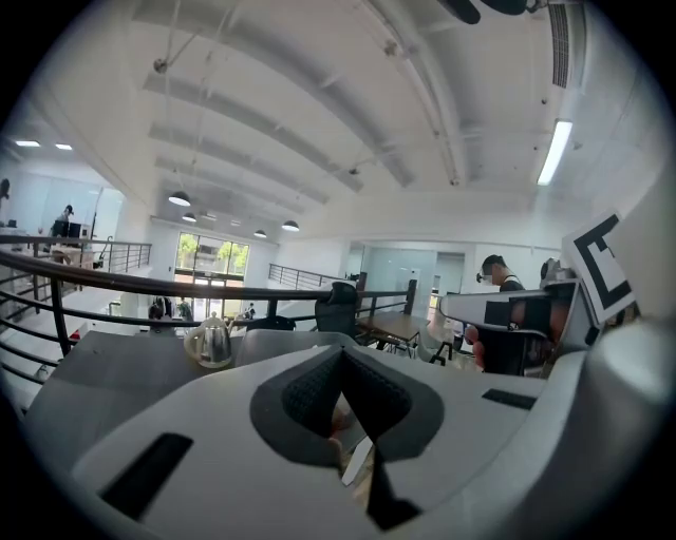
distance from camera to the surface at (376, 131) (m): 2.217
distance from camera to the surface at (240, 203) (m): 5.079
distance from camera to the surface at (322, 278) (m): 5.236
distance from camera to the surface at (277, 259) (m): 7.047
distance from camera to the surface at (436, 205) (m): 3.086
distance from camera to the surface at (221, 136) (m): 2.375
